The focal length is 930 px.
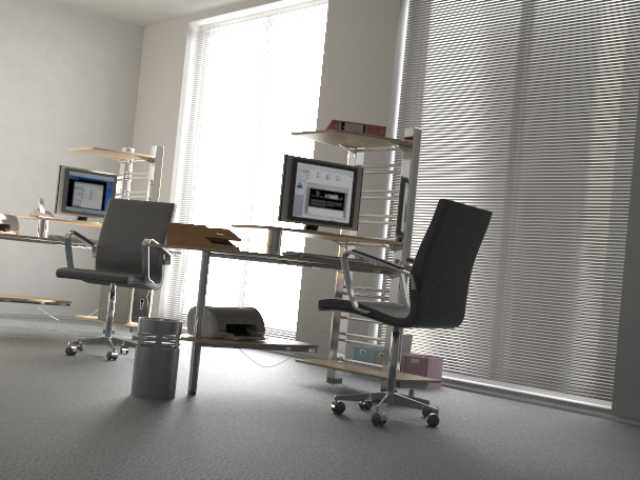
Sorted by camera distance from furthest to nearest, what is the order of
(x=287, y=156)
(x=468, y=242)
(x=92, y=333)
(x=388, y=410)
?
(x=92, y=333)
(x=287, y=156)
(x=388, y=410)
(x=468, y=242)

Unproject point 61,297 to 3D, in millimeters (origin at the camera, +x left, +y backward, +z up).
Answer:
(2480, -9048, -552)

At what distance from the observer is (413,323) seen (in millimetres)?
4189

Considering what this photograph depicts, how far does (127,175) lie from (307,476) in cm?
529

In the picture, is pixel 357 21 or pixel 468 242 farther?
pixel 357 21

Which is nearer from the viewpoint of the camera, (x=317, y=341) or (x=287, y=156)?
(x=287, y=156)

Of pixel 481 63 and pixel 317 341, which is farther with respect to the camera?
pixel 317 341

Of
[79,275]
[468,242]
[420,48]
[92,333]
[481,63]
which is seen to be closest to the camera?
[468,242]

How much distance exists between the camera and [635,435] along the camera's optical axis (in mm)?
4668

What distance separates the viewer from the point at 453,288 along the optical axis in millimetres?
4437

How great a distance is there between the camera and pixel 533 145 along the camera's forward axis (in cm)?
592

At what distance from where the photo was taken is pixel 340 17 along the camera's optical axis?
7317 mm

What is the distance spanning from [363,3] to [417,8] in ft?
1.70

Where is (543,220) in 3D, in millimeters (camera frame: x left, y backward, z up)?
(-1401, -5805, 122)

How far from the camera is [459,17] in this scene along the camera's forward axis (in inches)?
255

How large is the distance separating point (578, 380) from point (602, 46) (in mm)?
2014

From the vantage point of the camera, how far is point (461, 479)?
10.4 feet

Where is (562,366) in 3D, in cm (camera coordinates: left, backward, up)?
(-147, -559, -77)

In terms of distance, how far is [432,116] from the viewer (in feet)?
21.6

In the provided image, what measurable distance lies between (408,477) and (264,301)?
4.90 m

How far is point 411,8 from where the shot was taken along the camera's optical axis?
270 inches

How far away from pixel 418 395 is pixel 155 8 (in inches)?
197

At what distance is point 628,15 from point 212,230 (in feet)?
9.10
